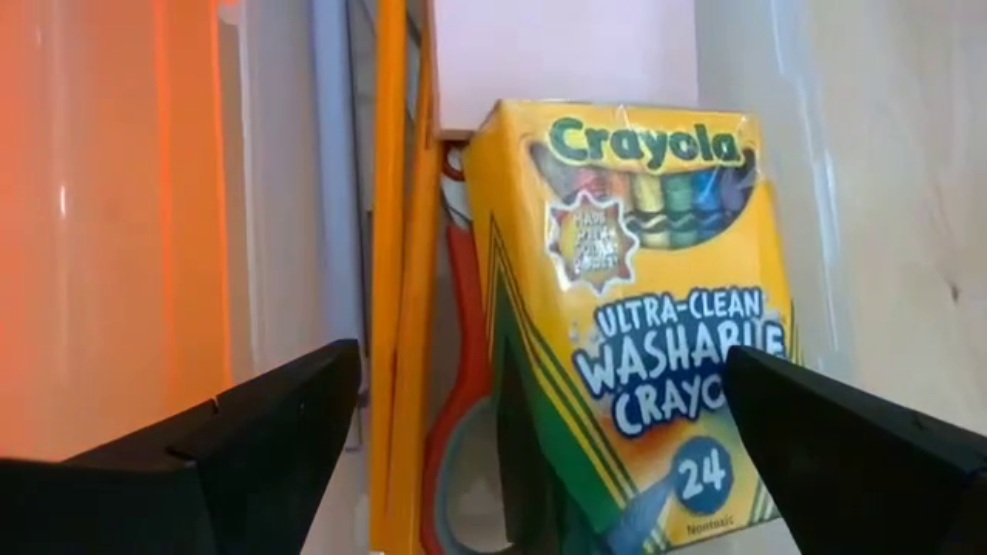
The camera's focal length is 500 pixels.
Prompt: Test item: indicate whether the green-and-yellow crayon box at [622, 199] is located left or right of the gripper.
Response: right

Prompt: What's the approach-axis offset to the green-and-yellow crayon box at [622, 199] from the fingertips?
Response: 0.6 cm

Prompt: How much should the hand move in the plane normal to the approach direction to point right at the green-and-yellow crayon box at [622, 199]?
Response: 1.5 cm to the right / 3.6 cm up

